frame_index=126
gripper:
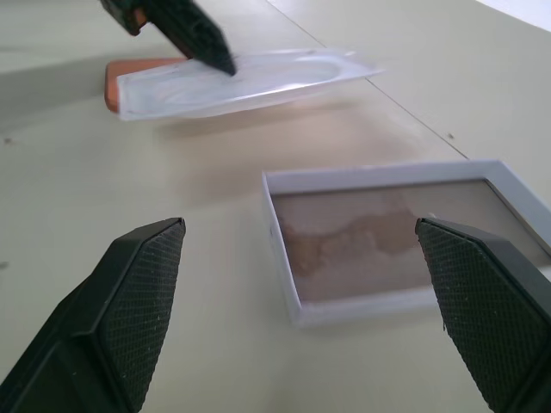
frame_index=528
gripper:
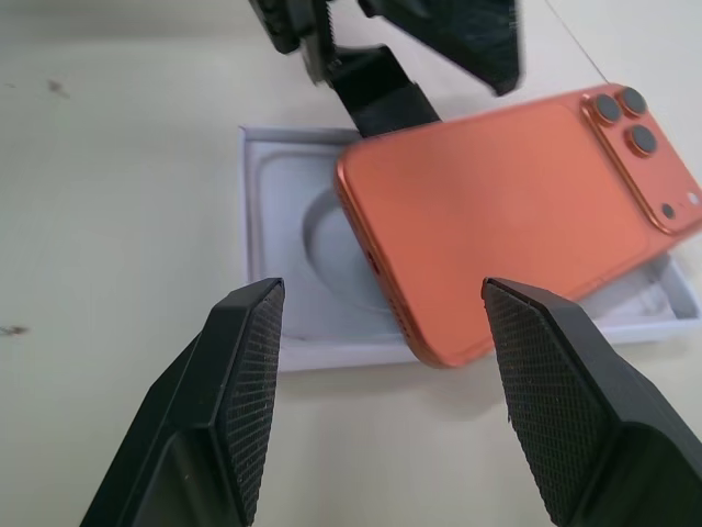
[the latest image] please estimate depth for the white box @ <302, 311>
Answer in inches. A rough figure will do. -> 6
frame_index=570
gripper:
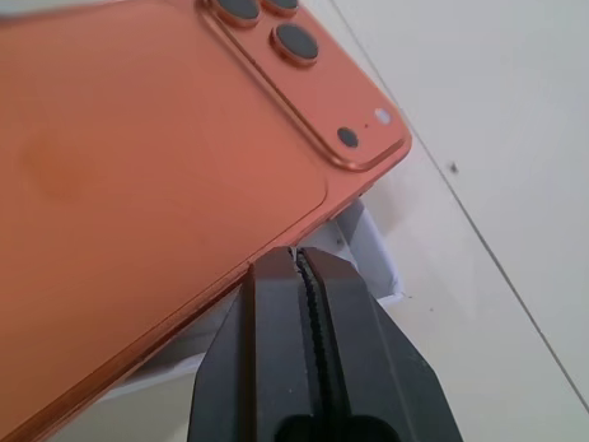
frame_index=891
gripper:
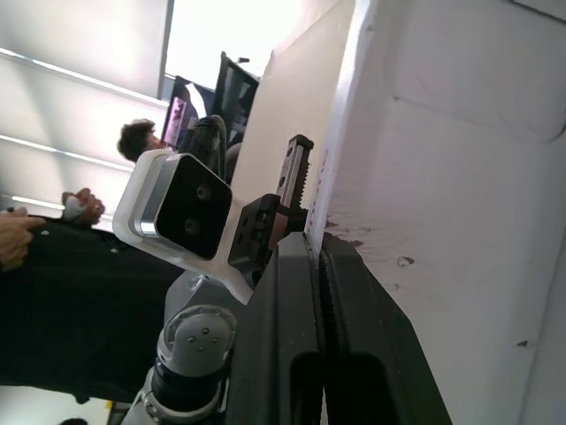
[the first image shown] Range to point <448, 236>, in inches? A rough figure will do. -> 3
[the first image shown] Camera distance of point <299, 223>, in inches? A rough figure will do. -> 8
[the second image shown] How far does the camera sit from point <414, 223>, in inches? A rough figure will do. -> 5
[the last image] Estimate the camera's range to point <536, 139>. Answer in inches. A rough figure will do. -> 6
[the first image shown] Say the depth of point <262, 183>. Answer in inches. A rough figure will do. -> 9
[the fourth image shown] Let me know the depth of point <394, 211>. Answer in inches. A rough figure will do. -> 6
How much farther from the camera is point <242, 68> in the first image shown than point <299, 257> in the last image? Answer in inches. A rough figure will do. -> 7
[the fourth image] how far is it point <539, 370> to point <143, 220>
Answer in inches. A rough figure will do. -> 7
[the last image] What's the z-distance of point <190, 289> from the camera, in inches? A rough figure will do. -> 10
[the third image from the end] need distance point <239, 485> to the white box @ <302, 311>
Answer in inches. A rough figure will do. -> 4
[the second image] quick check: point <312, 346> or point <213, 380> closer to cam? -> point <213, 380>
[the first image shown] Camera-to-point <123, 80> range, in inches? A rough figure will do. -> 10
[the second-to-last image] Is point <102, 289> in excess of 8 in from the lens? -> No
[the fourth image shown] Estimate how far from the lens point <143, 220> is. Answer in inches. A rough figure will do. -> 6
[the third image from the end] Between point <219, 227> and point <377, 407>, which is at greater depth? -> point <219, 227>
